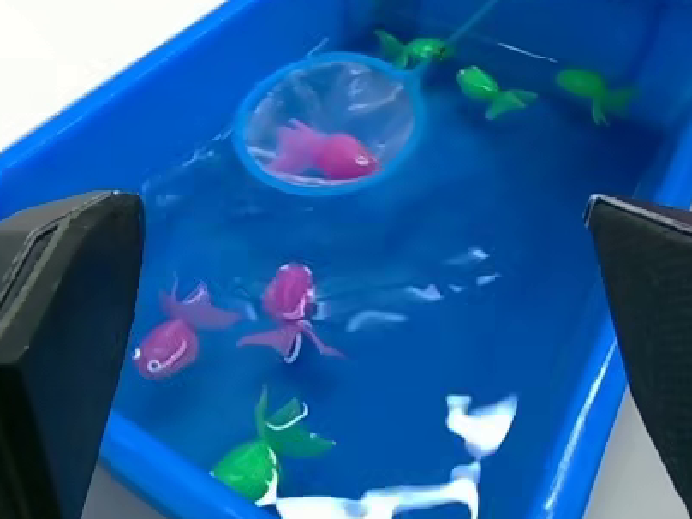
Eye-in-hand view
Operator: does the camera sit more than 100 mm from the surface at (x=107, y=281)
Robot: No
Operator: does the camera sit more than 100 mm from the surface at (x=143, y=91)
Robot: Yes
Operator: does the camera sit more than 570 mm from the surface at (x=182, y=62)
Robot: No
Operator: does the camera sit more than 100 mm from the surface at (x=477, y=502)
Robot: Yes
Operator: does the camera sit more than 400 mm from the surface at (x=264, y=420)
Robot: No
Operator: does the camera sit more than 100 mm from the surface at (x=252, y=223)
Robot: Yes
